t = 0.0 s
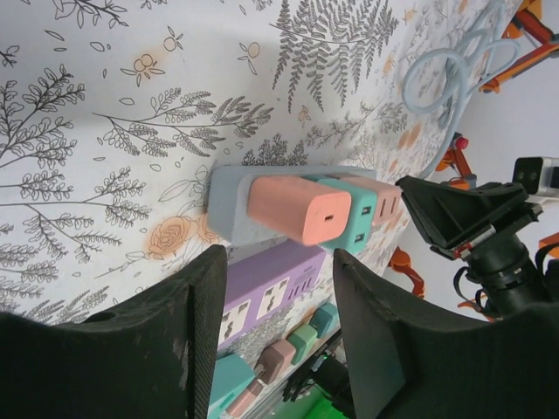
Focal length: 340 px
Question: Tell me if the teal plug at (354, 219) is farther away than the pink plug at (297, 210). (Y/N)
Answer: Y

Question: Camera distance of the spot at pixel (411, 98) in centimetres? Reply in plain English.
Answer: Around 40.5 cm.

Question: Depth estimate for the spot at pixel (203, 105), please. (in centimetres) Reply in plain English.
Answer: It's about 17.6 cm away.

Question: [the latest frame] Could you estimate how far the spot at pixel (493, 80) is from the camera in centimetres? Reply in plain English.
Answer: I'd say 67.2 cm.

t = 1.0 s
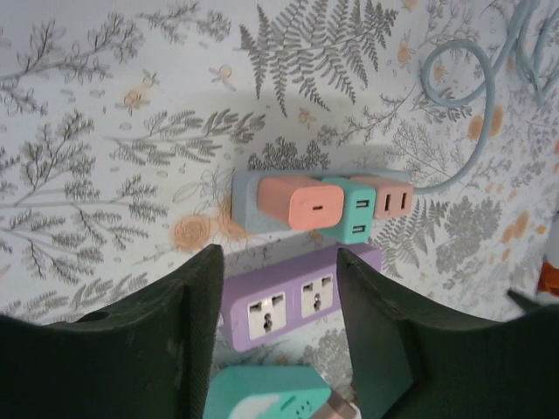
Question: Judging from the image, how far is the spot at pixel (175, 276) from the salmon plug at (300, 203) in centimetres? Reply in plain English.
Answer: Estimated: 11.5 cm.

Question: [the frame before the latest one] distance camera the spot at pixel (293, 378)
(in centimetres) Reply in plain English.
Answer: Its depth is about 61.8 cm.

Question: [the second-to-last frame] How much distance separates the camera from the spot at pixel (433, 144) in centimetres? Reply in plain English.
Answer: Depth: 60.3 cm.

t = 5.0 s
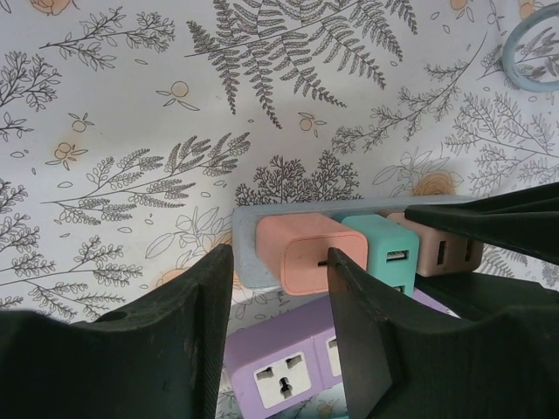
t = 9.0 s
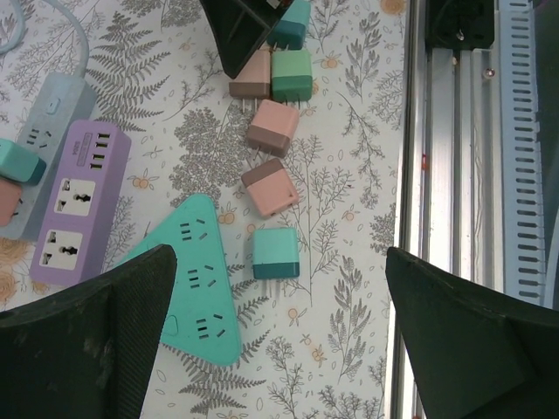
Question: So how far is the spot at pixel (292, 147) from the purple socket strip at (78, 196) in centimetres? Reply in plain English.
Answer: Approximately 21.2 cm.

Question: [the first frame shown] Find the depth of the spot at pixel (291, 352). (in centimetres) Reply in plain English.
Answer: The depth is 44.3 cm.

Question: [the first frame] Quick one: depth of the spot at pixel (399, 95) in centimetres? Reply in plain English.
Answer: Maybe 37.3 cm.

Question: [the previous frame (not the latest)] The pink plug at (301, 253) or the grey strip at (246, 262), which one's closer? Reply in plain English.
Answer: I'd say the pink plug.

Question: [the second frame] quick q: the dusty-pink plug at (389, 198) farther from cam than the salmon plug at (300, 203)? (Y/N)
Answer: Y

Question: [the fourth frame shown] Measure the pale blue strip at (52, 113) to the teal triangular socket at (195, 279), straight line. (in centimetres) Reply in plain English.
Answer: approx 22.3 cm

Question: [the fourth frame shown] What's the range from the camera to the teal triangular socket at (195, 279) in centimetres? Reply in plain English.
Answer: Estimated at 29.4 cm.

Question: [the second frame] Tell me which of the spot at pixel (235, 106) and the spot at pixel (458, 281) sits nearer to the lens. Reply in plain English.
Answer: Closer: the spot at pixel (235, 106)

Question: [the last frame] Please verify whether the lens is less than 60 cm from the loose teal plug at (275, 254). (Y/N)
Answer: Y

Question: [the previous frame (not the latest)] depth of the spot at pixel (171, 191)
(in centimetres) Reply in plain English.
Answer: Around 19.0 cm.

